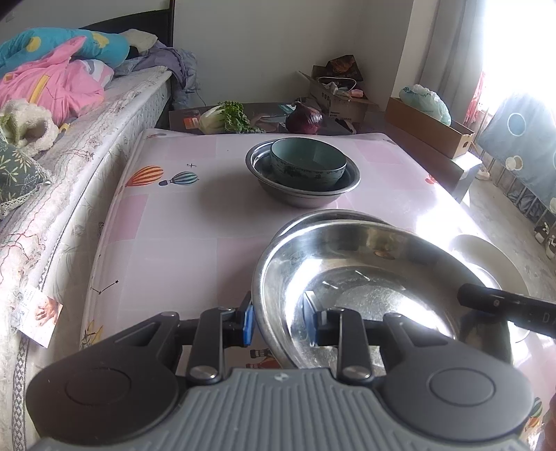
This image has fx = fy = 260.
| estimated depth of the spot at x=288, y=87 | 1.74 meters |
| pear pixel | Pear not found |
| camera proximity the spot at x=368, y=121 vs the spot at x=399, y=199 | The spot at x=399, y=199 |
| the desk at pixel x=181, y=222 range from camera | 0.32 meters |
